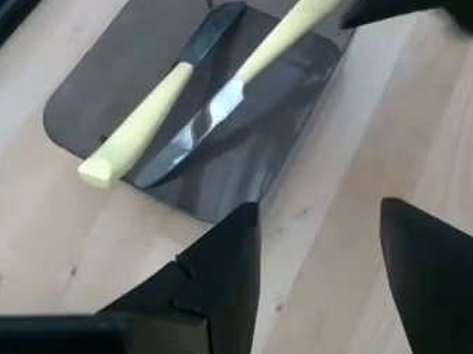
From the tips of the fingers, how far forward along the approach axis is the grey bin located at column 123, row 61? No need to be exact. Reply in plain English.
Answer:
The grey bin located at column 123, row 61 lies ahead of the gripper tips, along the gripper axis, by 20 centimeters.
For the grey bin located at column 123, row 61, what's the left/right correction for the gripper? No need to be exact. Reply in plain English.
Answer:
Laterally, the grey bin located at column 123, row 61 lies away from the gripper tips by 11 centimeters left.
